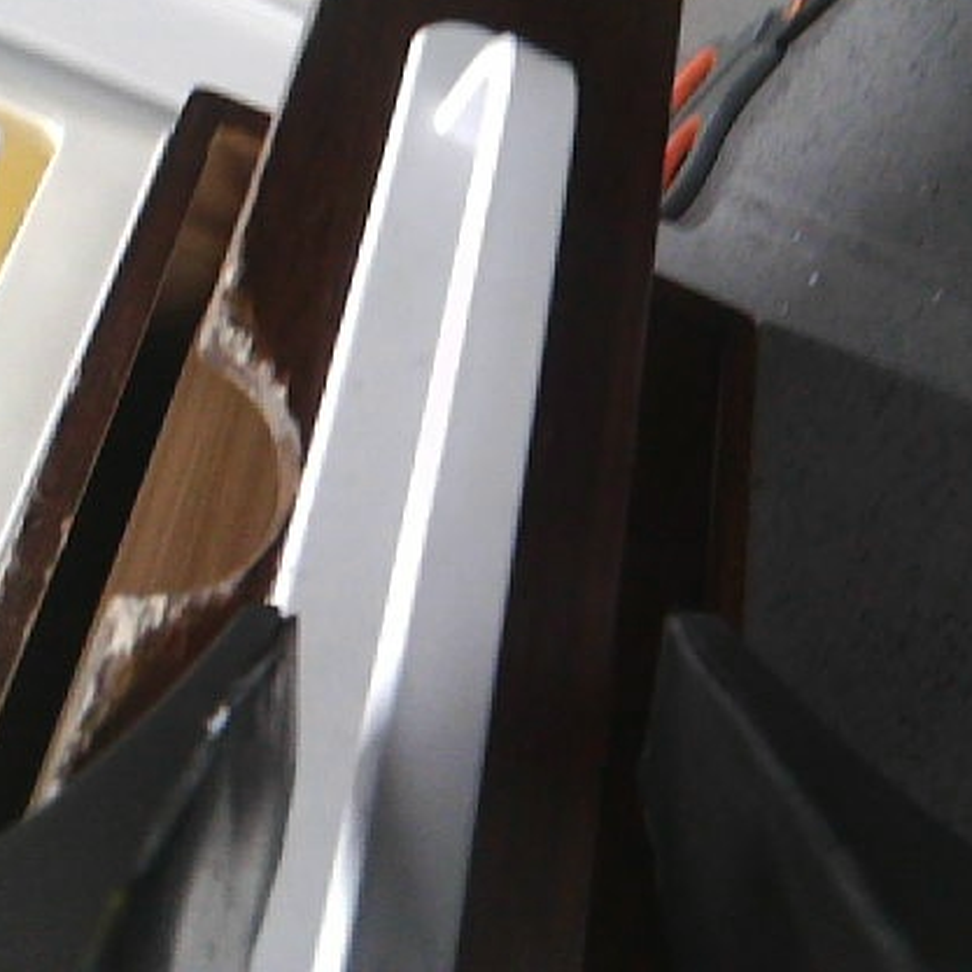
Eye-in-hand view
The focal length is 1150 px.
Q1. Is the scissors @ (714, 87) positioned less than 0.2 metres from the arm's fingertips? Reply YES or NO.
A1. NO

